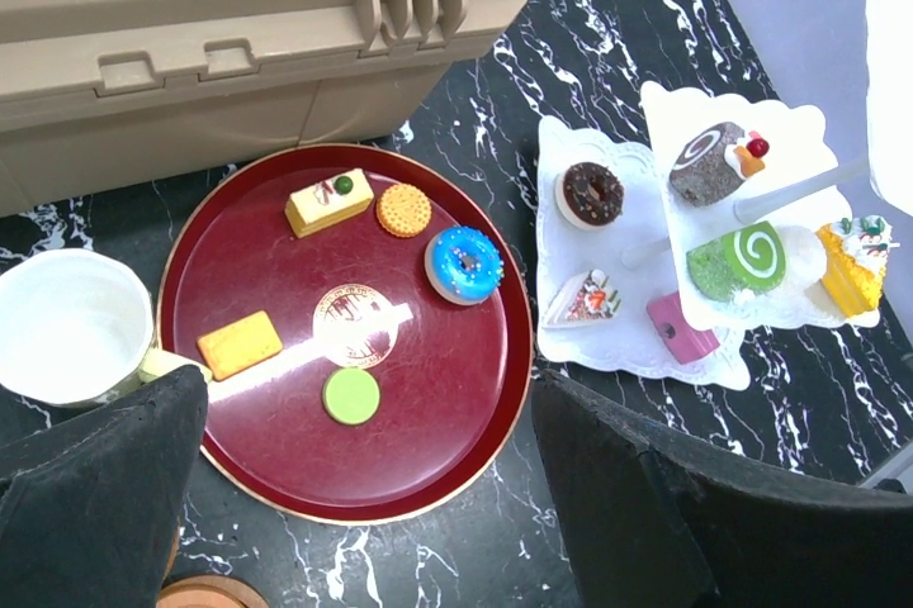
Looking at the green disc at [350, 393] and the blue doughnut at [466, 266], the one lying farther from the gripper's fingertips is the blue doughnut.
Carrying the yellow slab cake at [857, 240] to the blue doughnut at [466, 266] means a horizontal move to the left in the frame.
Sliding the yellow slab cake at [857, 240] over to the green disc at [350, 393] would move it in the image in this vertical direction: down.
